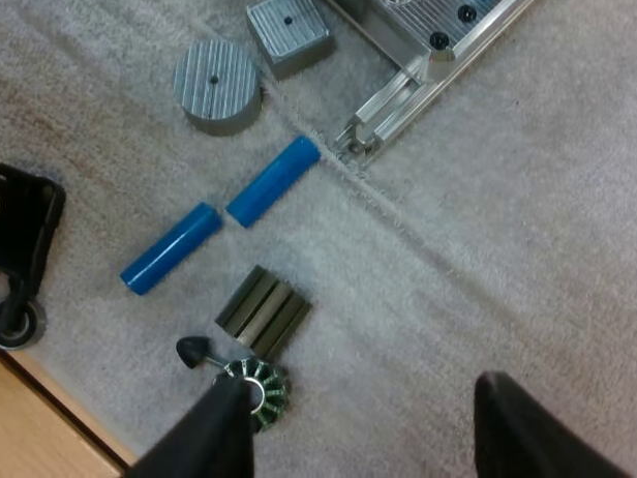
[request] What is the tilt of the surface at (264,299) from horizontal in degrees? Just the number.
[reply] 7
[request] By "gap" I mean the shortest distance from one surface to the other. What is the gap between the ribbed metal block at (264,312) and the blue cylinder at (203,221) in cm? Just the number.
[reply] 3.9
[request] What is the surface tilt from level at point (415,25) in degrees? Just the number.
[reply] 2
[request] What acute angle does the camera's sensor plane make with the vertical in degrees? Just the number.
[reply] 81
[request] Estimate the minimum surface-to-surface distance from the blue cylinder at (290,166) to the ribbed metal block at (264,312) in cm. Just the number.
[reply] 3.1
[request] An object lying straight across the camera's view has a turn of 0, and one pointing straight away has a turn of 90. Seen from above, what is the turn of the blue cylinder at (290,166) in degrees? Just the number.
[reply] 46
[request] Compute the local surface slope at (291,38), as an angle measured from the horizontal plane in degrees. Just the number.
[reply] 2
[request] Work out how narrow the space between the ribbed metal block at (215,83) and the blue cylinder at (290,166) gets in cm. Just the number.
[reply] 2.7
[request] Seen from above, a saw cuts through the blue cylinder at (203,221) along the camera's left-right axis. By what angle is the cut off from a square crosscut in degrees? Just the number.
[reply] 47
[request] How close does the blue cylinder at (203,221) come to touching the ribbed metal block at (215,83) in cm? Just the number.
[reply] 4.3
